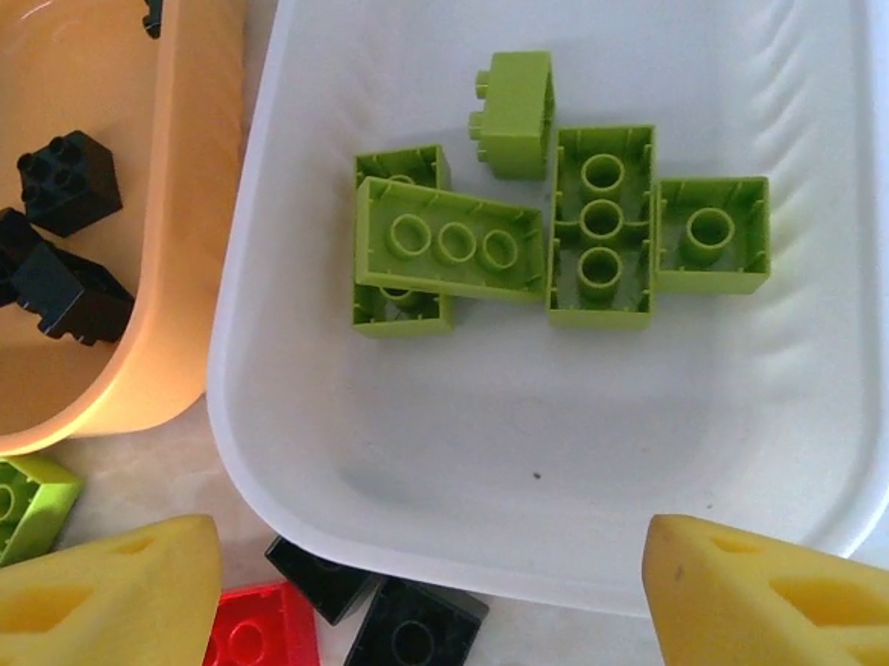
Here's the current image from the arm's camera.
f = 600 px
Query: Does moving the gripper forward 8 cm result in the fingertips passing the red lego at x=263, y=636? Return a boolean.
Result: true
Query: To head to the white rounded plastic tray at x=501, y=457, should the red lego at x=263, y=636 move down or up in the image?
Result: up
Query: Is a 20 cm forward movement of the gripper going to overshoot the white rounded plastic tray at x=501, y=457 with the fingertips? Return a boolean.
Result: true
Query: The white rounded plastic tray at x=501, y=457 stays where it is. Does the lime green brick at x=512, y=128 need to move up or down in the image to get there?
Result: down
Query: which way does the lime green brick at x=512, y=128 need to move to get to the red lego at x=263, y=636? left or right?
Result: left
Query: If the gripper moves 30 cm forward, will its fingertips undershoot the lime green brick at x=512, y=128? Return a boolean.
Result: false
